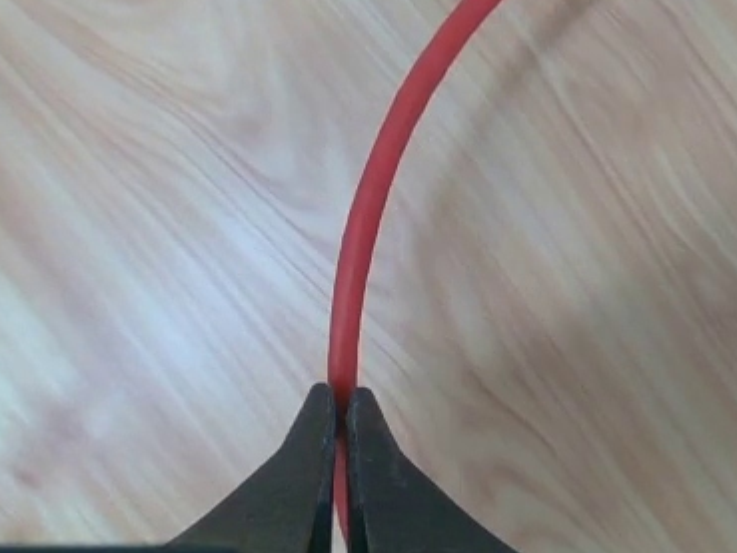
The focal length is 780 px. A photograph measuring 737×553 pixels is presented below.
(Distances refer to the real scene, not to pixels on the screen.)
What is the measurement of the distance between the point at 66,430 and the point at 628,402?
14.4cm

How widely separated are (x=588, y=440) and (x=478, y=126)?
81 millimetres

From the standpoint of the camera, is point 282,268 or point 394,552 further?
point 282,268

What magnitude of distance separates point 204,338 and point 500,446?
0.080 metres

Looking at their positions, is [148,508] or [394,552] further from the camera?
[148,508]

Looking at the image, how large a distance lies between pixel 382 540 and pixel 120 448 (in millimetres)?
141

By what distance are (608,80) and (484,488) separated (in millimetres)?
103

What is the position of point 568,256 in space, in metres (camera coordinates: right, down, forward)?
(0.048, -0.005, 0.190)

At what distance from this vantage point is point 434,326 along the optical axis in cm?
19.3

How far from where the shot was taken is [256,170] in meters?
0.199

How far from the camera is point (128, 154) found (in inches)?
7.98

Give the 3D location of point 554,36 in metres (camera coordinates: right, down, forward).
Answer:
(0.044, -0.057, 0.190)

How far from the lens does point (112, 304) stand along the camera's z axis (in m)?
0.203

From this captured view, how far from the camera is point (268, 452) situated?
0.198m

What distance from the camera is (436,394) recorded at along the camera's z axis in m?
0.193

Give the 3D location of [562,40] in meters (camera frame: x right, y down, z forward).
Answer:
(0.046, -0.056, 0.190)

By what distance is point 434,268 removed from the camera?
0.634ft

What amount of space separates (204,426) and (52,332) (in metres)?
0.048

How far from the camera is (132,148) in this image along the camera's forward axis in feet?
0.665

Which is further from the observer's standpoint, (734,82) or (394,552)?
(734,82)

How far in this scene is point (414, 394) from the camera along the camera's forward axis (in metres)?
0.194
